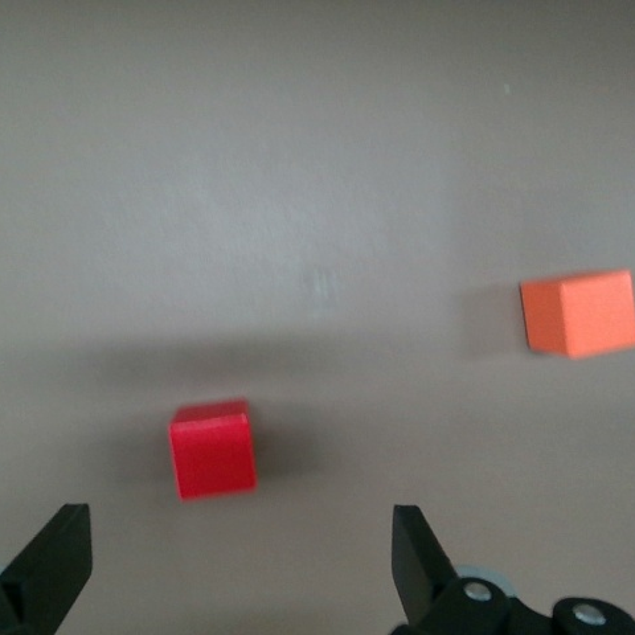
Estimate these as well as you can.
If the orange cube located at (x=578, y=316) were pushed directly toward the centre of the photo, which way would it move in the image, right or left? -> left
If I put my fingers on the left side of the red block located at (x=208, y=433), from the camera's view, are they between the red block located at (x=208, y=433) and the orange cube located at (x=578, y=316)? -> no
After turning the picture upside down, would the red block located at (x=208, y=433) end up nearer the bottom edge than the orange cube located at (x=578, y=316)? -> no
In a right-to-left scan of the image, is the red block located at (x=208, y=433) met after or before the midpoint? -> after
